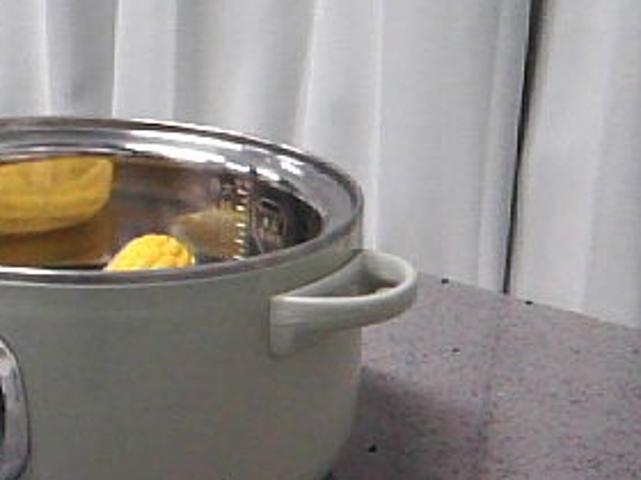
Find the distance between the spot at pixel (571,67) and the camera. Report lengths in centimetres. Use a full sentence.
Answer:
From the viewpoint of this photo, the spot at pixel (571,67) is 73.1 centimetres away.
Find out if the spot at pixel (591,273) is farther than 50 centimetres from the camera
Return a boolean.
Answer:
True
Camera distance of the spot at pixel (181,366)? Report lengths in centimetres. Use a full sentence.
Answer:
In camera coordinates, the spot at pixel (181,366) has a depth of 40.5 centimetres.
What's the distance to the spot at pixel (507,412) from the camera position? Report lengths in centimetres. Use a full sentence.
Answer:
The estimated depth of the spot at pixel (507,412) from the camera is 61.0 centimetres.
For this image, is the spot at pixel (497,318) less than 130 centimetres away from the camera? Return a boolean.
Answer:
True
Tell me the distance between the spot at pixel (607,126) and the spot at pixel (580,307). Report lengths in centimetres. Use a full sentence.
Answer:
The distance separating the spot at pixel (607,126) and the spot at pixel (580,307) is roughly 12.4 centimetres.
